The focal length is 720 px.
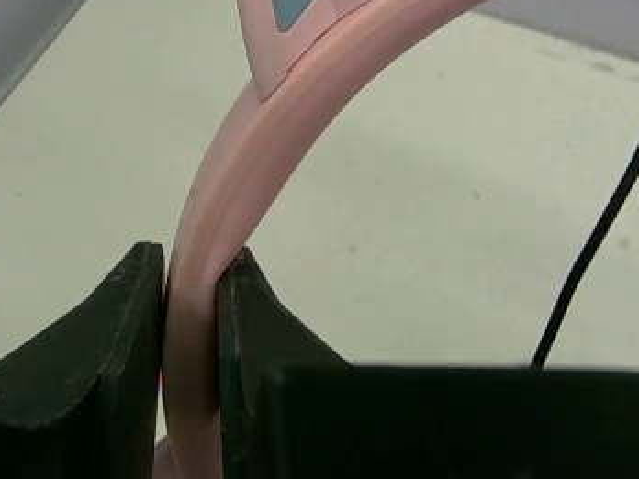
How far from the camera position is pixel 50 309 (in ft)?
1.539

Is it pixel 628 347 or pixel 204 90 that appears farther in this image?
pixel 204 90

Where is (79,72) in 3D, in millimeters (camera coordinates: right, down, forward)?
(-196, -136, 559)

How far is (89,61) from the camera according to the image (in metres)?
0.564

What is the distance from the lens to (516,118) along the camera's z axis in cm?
55.1

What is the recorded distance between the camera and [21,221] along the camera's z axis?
497 mm

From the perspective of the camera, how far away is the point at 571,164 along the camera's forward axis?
53.4cm

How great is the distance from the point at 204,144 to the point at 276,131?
0.424m

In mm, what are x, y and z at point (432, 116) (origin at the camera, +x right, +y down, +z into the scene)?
(83, -93, 549)

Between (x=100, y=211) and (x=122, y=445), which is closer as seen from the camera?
(x=122, y=445)

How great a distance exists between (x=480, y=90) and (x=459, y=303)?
0.176m

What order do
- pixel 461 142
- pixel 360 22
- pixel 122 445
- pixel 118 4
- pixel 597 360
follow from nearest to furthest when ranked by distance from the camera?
pixel 122 445 < pixel 360 22 < pixel 597 360 < pixel 461 142 < pixel 118 4

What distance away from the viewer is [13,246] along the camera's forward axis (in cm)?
48.8

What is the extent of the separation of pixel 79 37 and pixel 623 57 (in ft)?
1.430

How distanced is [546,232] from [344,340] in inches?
6.22

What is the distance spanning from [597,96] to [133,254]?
1.655 ft

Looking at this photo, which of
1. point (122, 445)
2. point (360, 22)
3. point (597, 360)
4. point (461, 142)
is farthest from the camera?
point (461, 142)

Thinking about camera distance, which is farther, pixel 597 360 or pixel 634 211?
pixel 634 211

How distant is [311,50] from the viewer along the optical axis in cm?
11.3

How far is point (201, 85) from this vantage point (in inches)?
21.90

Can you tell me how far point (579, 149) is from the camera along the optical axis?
540 mm

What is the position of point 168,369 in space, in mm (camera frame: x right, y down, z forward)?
(-27, 23, 129)

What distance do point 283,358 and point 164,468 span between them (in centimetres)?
6.6
